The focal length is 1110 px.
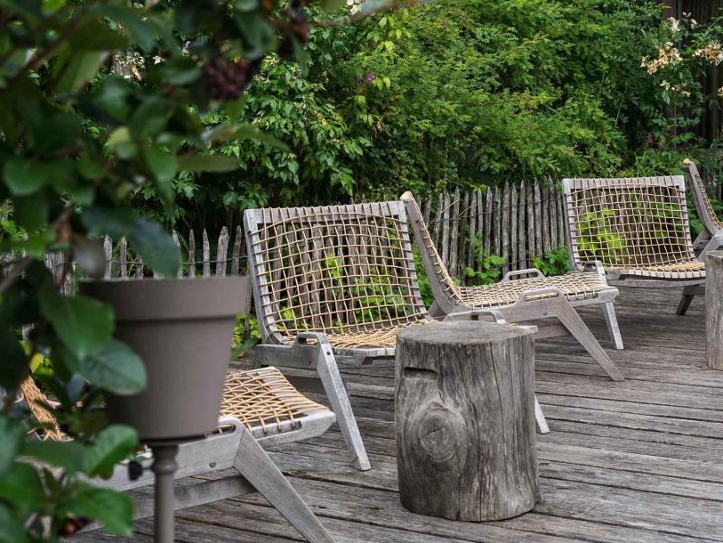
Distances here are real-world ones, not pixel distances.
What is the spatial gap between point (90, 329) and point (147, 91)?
0.38m

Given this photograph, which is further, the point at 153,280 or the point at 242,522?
the point at 242,522

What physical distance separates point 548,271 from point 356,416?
3.65 meters

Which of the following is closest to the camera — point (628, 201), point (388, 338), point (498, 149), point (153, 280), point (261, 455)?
point (153, 280)

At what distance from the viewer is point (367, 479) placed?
350 cm

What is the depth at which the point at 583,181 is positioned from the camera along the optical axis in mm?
6195

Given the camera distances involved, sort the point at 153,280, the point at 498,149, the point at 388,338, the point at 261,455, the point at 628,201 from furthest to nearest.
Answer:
the point at 498,149 → the point at 628,201 → the point at 388,338 → the point at 261,455 → the point at 153,280

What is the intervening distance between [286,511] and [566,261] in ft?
17.8

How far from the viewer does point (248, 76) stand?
4.01ft

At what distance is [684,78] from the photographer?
904 centimetres

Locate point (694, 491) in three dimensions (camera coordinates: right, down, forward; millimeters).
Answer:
(987, 654, 3257)

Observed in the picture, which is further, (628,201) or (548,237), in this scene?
(548,237)

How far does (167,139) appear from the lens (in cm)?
118

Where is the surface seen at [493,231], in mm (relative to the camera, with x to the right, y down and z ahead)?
(894, -269, 7515)

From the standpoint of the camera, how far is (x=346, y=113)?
21.5 feet

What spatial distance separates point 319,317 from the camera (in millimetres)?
4534

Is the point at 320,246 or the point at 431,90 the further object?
the point at 431,90

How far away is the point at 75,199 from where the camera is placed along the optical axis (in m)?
1.12

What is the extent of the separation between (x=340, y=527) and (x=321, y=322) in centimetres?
142

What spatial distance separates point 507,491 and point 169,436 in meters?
1.65

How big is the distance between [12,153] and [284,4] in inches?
181

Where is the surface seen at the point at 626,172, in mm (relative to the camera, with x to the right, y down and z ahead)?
(2107, -789, 8749)

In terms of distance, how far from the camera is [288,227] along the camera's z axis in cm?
535
